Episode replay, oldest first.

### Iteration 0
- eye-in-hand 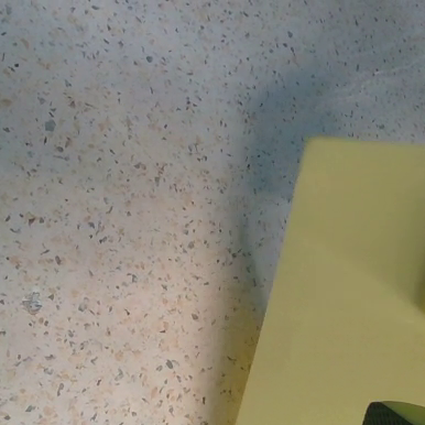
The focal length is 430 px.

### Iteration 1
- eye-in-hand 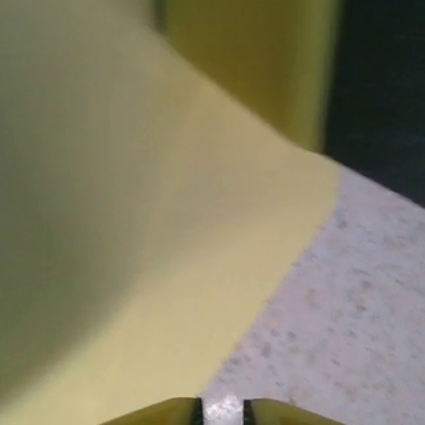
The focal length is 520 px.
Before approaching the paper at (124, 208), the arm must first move 2.1 cm to the left and 2.9 cm up.
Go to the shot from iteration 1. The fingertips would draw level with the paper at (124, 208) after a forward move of 3.0 cm.
